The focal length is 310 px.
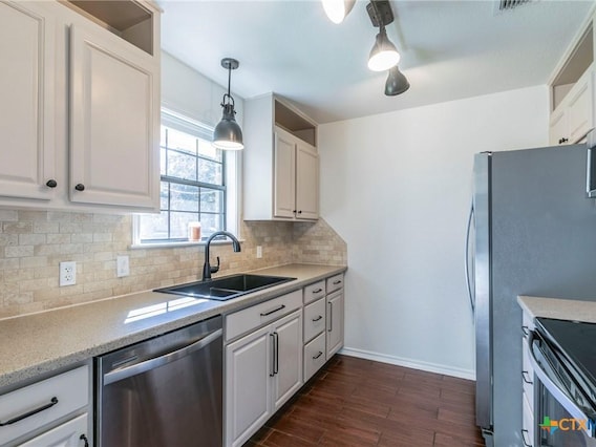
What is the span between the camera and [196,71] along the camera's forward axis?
225cm

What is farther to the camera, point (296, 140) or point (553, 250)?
point (296, 140)

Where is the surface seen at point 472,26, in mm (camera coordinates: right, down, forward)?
(1003, -1131, 1785)

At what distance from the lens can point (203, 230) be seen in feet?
8.03

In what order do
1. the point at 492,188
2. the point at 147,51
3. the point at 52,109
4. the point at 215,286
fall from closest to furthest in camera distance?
the point at 52,109, the point at 147,51, the point at 492,188, the point at 215,286

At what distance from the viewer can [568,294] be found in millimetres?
1716

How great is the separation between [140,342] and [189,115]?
161 centimetres

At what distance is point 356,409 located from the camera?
2.24 m

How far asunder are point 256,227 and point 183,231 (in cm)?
80

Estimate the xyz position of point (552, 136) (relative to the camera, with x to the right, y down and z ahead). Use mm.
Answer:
(1963, -668, 2406)

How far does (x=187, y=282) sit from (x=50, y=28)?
4.98 feet

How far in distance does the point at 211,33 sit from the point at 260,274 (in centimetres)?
175

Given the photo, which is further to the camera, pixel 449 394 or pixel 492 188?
pixel 449 394

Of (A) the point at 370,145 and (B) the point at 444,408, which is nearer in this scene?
(B) the point at 444,408

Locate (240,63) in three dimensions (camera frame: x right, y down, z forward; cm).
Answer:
(-40, -112, 215)

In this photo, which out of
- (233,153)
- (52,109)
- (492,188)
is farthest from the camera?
(233,153)

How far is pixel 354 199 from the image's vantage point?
10.6ft

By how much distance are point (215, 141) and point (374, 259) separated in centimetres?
194

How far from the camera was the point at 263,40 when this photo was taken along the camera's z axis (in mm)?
1875

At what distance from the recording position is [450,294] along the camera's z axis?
2794 millimetres

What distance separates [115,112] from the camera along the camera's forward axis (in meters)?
1.38

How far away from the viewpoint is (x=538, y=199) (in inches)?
69.5

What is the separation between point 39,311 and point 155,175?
2.63 ft
